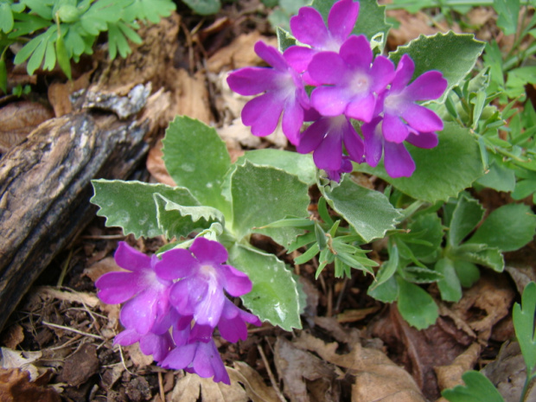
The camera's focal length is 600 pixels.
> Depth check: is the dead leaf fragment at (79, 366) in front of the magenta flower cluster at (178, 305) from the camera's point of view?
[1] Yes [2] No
2
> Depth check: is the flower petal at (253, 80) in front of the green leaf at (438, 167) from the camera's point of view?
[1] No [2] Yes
2
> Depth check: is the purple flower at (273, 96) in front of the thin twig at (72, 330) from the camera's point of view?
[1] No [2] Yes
2
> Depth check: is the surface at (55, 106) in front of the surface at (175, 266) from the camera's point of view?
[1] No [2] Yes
1
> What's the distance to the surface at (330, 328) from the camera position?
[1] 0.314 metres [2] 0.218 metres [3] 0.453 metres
2
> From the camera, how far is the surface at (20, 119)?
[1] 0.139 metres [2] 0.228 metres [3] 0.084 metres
2
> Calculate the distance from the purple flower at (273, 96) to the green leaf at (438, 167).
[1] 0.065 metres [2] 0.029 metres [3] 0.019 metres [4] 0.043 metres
1
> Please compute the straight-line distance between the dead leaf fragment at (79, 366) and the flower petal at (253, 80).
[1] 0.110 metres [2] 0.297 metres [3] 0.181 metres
1
